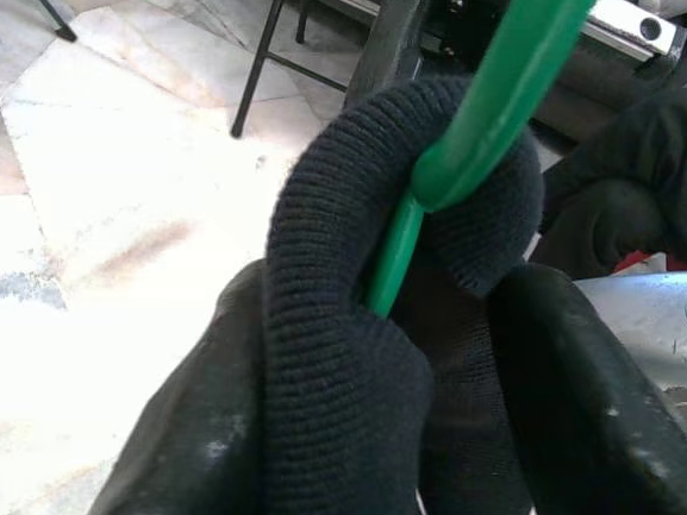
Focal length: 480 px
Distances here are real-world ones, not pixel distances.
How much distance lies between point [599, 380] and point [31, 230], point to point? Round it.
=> Somewhere around 37 inches.
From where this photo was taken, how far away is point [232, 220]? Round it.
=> Depth: 37 inches.
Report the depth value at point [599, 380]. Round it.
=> That's 2 inches.
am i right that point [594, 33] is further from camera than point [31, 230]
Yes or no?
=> No.
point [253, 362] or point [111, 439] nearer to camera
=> Point [253, 362] sits closer.
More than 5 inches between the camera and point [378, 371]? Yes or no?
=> No.
